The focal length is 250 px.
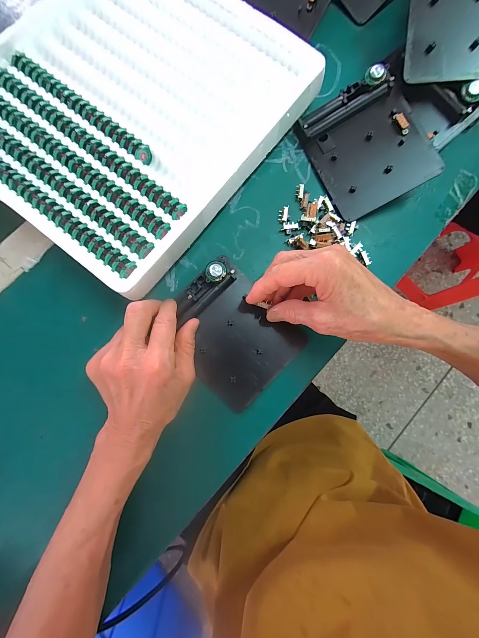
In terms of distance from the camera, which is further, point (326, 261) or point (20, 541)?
point (20, 541)

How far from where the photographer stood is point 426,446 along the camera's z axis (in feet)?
3.385

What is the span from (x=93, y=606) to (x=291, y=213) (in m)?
0.391

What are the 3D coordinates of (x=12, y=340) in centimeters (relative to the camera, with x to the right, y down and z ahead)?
(-22.4, 2.1, 24.5)

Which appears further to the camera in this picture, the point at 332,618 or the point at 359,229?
the point at 359,229

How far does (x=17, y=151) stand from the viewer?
9.63 inches

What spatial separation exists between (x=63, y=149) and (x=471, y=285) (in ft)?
3.467

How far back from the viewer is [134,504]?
232 mm

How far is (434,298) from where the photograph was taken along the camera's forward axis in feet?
2.977

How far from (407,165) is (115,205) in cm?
30.5

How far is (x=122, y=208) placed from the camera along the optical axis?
23.9cm

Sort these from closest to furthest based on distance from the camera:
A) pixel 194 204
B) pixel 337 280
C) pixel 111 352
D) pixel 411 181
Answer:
pixel 337 280
pixel 111 352
pixel 194 204
pixel 411 181

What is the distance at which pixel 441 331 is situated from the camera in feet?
0.607

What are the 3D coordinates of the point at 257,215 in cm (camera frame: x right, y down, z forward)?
(2.0, -11.6, 28.0)

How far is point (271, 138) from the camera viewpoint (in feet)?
0.830

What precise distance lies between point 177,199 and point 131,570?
0.358m

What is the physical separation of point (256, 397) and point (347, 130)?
31.2 cm

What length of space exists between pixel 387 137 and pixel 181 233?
0.826 ft

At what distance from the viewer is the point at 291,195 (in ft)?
0.926

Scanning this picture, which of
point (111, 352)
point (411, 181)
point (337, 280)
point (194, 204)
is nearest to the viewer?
point (337, 280)

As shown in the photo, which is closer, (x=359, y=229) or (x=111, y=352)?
(x=111, y=352)

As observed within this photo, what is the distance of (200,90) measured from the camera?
274 mm

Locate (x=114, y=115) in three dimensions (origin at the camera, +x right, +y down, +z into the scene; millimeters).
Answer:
(-134, -219, 268)
